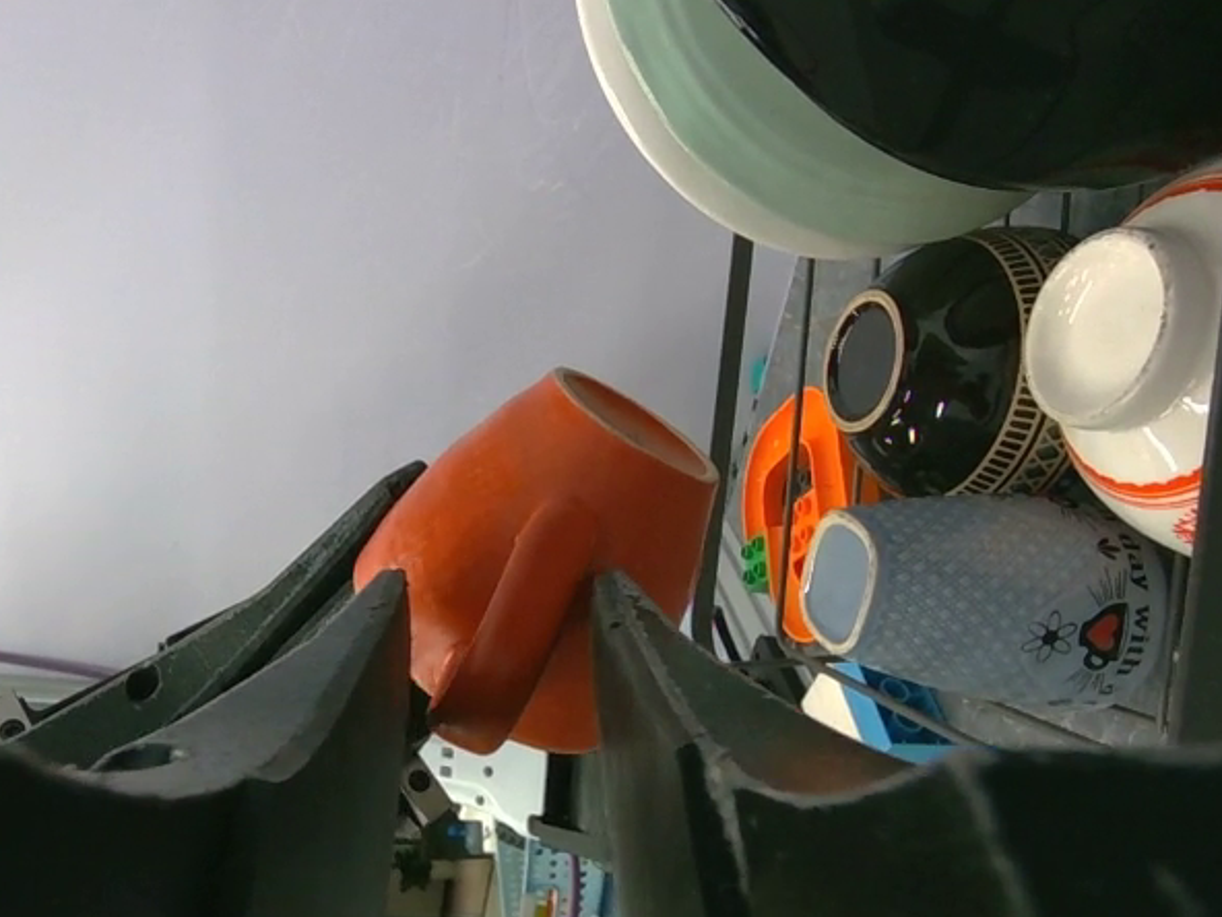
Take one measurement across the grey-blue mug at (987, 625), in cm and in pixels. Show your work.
Real size: about 6.2 cm
Opposite edges: (985, 699), (992, 497)
Apparent size = sqrt((992 - 985)^2 + (699 - 497)^2) = 202 px
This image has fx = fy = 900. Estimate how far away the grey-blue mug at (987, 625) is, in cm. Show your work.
Depth = focal length * real size / apparent size = 900 * 6.2 / 202 = 27.6 cm
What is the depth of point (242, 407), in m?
0.698
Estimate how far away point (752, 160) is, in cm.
28.2
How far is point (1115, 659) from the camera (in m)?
0.260
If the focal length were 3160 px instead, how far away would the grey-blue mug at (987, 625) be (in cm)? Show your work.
Depth = focal length * real size / apparent size = 3160 * 6.2 / 202 = 97.0 cm
